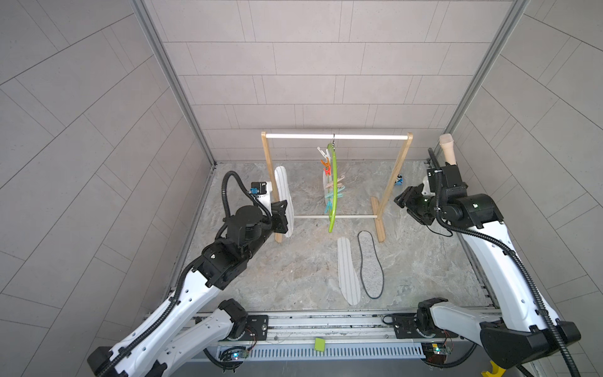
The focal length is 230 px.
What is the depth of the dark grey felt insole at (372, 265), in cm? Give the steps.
Actual size ≈ 24.9 cm
Endpoints: (369, 231), (374, 299)
Size in pixels = √((374 − 369)² + (299 − 231)²) = 68 px
Depth = focal length × actual size ÷ size in pixels = 230 × 24.9 ÷ 68 = 84.2 cm
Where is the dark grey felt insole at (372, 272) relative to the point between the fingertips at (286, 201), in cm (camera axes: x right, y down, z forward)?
29.7, 27.7, 17.0
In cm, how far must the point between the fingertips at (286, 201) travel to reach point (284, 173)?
8.4
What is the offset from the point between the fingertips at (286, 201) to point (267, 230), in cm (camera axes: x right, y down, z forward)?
-3.4, 5.8, -12.0
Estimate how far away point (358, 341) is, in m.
0.72
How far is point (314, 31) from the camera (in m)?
0.80
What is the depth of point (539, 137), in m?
0.70
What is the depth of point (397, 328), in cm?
74.7
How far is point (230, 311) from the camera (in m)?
0.64
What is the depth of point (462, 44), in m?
0.84
